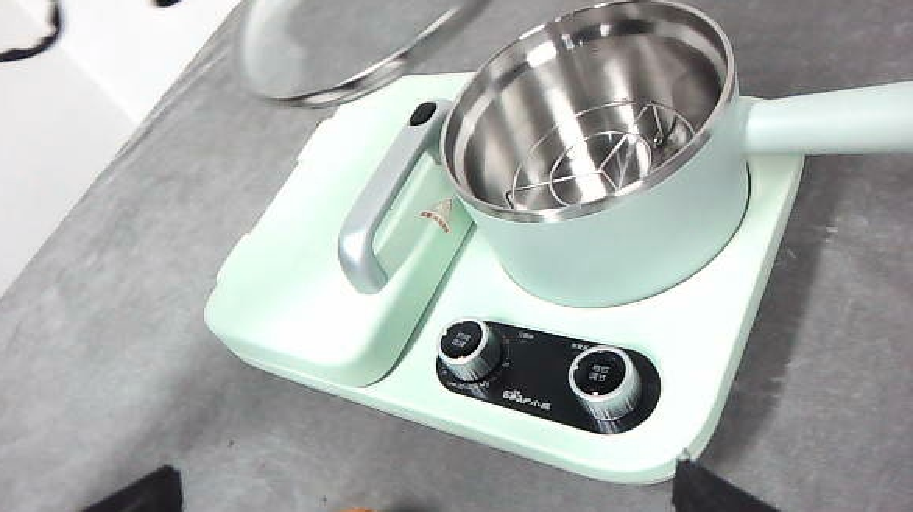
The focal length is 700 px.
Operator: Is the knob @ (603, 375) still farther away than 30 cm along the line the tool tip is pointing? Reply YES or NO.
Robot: NO
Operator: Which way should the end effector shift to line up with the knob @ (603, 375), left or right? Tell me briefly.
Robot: Right, I think.
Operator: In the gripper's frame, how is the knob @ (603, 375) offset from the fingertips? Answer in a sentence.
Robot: It's 8.9 cm to the right, 8.4 cm down and 21.7 cm forward.
